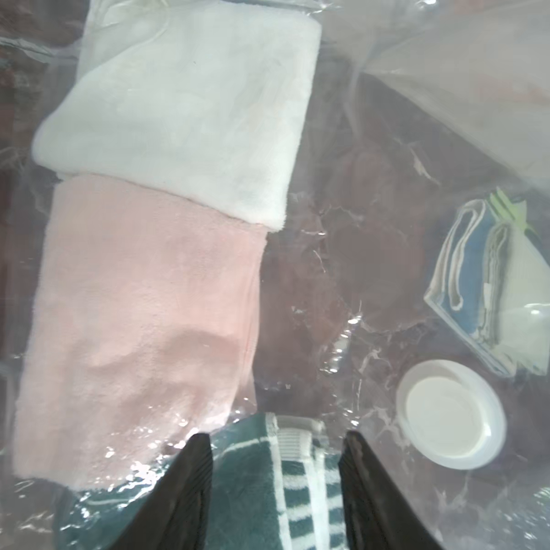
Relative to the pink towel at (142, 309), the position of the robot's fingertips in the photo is lower.
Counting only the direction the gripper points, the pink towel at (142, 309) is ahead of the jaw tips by 10.1 centimeters.
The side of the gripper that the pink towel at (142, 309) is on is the left.
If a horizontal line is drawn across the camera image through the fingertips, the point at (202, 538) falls below it.
